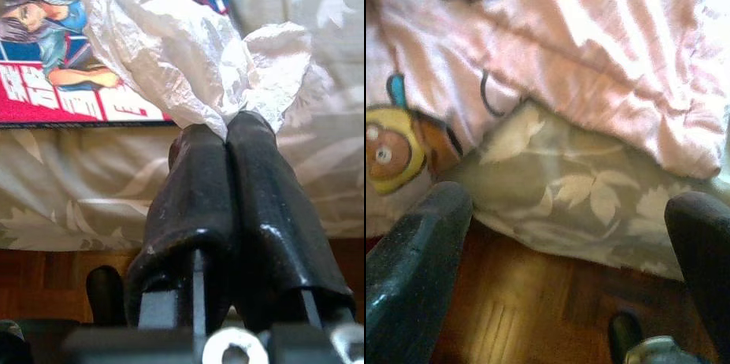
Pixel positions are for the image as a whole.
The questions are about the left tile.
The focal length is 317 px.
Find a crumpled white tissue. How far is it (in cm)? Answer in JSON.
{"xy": [193, 57], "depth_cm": 9.0}
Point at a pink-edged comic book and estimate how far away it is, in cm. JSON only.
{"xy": [34, 88], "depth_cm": 23.4}
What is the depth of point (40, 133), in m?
0.24
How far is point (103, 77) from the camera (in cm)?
23.2
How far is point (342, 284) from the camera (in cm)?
7.2
